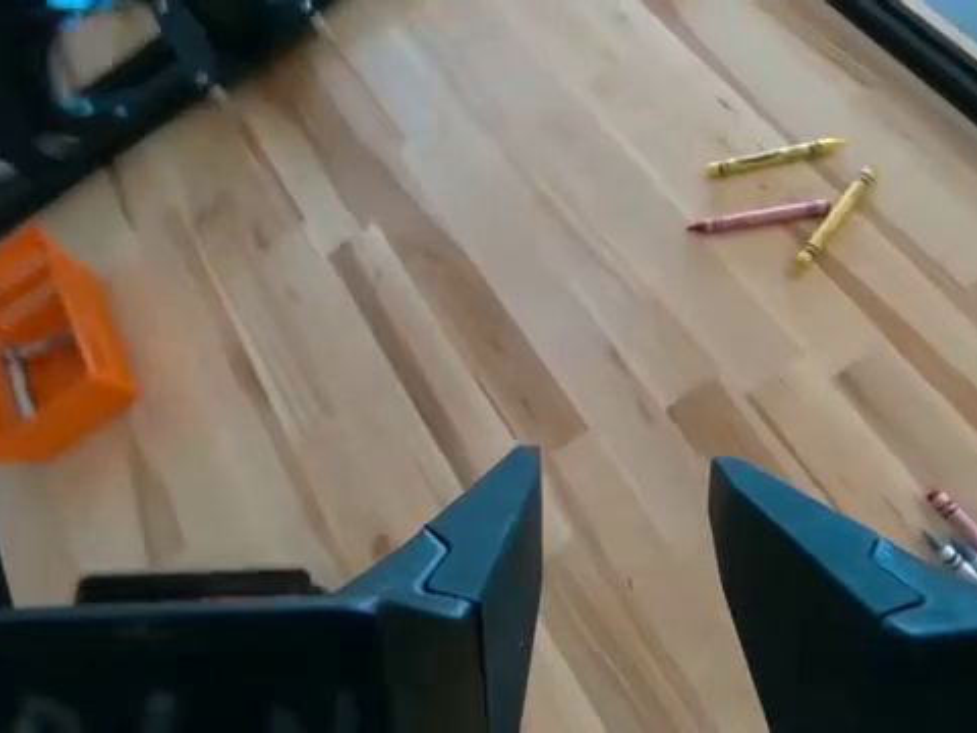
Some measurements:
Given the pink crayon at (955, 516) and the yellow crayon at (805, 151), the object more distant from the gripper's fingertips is the yellow crayon.
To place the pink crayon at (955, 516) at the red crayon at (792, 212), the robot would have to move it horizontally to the left in the image.
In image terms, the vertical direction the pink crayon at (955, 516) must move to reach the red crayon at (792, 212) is up.
